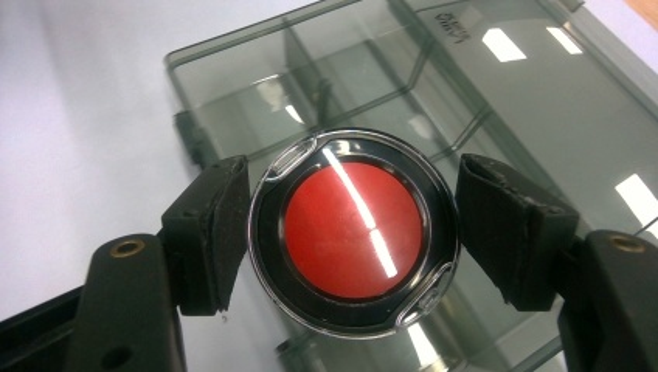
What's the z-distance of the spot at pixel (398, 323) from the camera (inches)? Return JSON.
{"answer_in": 3.2}
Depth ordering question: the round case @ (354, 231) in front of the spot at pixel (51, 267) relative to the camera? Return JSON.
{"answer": true}
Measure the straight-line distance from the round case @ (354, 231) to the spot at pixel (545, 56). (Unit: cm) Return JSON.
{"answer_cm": 22.4}
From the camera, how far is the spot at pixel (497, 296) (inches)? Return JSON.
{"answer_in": 6.6}
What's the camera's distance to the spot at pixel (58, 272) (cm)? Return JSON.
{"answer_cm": 16.4}
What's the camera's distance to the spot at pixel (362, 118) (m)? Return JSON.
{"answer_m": 0.203}
